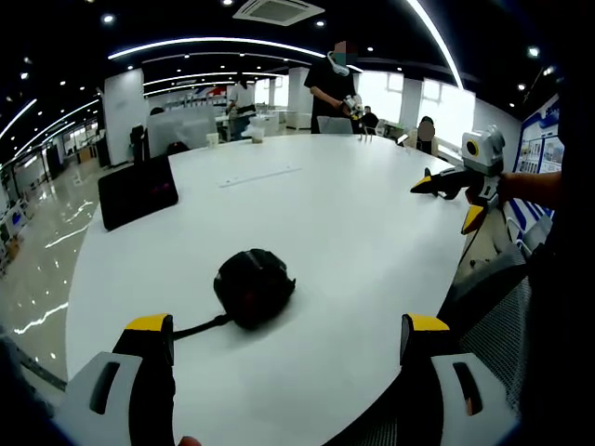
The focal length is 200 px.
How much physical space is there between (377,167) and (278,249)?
28.21 inches

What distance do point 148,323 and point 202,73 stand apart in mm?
7286

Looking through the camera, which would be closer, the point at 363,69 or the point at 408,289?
the point at 408,289

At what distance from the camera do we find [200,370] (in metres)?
0.169

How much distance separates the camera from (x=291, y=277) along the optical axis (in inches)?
11.80

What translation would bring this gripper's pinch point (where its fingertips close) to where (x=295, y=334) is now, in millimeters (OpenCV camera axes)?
(0, 81, 108)

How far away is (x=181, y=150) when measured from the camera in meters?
0.988

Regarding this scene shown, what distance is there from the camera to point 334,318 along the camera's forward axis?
244mm

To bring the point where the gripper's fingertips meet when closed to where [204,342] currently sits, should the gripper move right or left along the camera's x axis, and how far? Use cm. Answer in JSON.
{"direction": "left", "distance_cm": 11.5}

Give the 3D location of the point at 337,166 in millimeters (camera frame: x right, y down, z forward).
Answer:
(188, -243, 768)

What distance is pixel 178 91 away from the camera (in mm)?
4510

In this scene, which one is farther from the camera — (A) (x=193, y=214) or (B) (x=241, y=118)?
(B) (x=241, y=118)

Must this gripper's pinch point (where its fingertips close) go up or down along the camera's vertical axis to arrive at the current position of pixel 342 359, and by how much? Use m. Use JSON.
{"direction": "down", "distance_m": 0.106}

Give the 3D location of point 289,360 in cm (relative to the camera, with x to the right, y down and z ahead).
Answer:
(-0.3, 16.2, 19.5)

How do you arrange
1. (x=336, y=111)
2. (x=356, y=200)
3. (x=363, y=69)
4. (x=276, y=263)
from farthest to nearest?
(x=363, y=69), (x=336, y=111), (x=356, y=200), (x=276, y=263)

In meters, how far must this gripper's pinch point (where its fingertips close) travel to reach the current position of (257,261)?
0.102

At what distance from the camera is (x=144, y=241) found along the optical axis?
337 millimetres

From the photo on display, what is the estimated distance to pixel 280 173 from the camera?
2.167ft

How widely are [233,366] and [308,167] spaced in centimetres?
68.0

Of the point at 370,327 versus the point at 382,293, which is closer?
the point at 370,327

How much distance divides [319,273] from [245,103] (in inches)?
121.71

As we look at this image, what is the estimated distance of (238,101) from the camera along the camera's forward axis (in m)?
2.504

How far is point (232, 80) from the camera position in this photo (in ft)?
17.085

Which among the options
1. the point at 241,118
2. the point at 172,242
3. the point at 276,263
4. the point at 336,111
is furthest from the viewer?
the point at 241,118

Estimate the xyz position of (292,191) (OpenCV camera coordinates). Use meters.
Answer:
(0.000, -0.094, 0.542)

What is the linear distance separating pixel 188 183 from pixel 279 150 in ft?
1.673

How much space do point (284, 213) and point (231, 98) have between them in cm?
304.0
